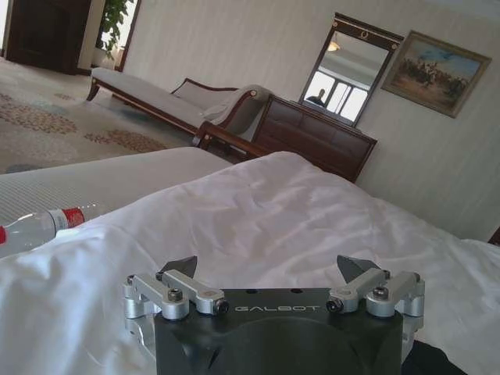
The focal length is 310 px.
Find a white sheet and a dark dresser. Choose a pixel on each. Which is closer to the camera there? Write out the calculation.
White sheet: at (269, 220), depth ≈ 69.6 cm
Dark dresser: at (289, 126), depth ≈ 306.9 cm
Compare the depths: 69.6 < 306.9
Closer: white sheet
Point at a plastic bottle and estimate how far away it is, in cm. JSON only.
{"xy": [33, 230], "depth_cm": 56.2}
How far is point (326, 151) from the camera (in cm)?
301.5
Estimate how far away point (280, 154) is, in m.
1.459
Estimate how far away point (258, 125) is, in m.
3.178
